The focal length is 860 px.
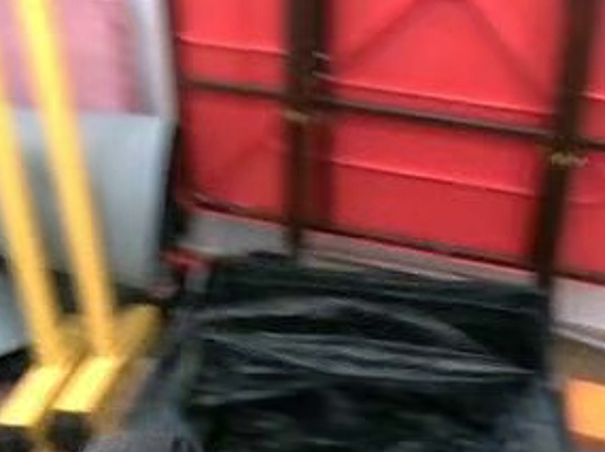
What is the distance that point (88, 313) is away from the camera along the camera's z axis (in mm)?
1367

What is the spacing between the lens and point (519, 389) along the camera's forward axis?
98.1cm

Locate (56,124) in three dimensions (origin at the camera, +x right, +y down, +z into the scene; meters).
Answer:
(-0.327, -0.132, 1.218)

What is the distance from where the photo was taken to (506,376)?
0.975 meters

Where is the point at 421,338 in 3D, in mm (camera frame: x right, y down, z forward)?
(149, 141, 1065)

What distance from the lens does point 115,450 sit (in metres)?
0.087

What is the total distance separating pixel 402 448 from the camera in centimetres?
112.5

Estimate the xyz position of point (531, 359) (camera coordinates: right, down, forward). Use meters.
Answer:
(0.278, 0.162, 1.018)

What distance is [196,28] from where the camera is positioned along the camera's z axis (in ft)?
4.519

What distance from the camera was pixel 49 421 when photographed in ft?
4.342

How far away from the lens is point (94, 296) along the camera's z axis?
4.432ft

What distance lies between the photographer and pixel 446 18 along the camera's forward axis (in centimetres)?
122.2
